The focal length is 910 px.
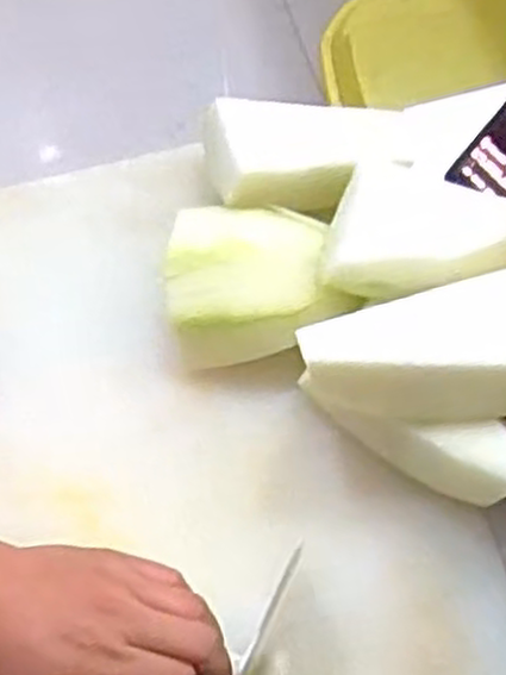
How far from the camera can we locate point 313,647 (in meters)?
0.530

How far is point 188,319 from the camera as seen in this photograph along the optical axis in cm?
57.1

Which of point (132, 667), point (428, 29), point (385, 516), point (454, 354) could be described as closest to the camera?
point (132, 667)

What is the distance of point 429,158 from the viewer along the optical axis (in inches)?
23.89

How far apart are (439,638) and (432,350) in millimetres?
173

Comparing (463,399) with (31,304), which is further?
(31,304)

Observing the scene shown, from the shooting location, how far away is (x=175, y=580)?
47.4 centimetres

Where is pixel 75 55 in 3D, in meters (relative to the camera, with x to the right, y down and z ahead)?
(-0.364, -0.577, 1.938)

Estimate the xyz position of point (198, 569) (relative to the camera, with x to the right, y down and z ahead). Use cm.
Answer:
(-3.4, 14.5, 55.9)

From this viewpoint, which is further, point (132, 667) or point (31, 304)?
point (31, 304)

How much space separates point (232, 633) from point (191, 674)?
0.102 metres

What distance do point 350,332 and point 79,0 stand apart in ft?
5.191

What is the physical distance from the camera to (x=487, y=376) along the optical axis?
508mm

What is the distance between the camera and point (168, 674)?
0.434 metres

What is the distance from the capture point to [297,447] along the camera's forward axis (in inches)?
22.74

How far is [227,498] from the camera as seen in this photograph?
0.572 meters

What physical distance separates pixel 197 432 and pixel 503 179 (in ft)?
0.866

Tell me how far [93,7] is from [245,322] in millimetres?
1511

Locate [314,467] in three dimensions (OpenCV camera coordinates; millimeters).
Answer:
(40, 83, 573)

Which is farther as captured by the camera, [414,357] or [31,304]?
[31,304]

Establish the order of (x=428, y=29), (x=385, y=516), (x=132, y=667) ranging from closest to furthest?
(x=132, y=667)
(x=385, y=516)
(x=428, y=29)

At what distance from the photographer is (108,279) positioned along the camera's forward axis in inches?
24.15

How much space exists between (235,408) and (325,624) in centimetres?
14.7
